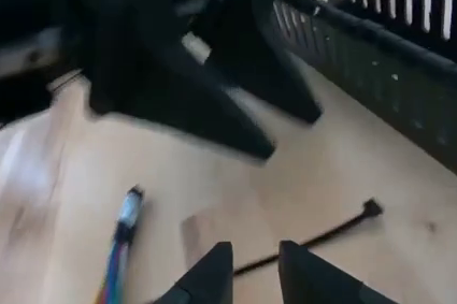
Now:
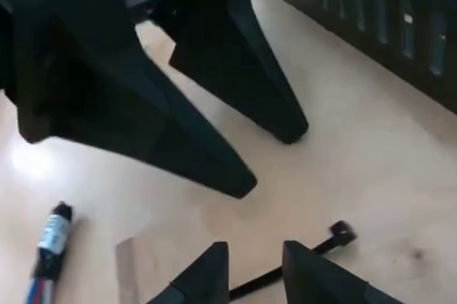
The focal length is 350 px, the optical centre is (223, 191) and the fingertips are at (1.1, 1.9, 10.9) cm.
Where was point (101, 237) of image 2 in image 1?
[169, 215]
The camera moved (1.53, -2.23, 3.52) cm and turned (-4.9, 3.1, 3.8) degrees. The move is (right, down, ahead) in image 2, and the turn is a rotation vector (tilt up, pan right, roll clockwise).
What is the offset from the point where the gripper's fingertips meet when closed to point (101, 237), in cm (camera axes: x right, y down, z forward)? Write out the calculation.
In image 1: (169, 215)
Lens distortion: small
Corrected for the turn = (169, 215) rotated by (4.9, -3.1, -3.8) degrees = (150, 189)
Shift in x = 150 - 101 = 49 px
Pixels from centre = 150 - 223 = -73 px
Depth = (focal length * move right - pixels from centre * move ahead) / shift = (350 * 1.53 - (-73) * 3.52) / 49 = (535.5 - (-256.96)) / 49 = 792.46 / 49 = 16.2 cm
Right of the camera = (x - centre x) * depth / focal length = (101 - 223) * 16.2 / 350 = -5.6 cm
Down from the camera = (y - centre y) * depth / focal length = (237 - 191) * 16.2 / 350 = 2.1 cm
Offset = (right, down, depth) - fingertips = (-5.6, 2.1, 16.2) - (1.1, 1.9, 10.9) = (-6.7, 0.2, 5.3) cm
Between the fingers? no
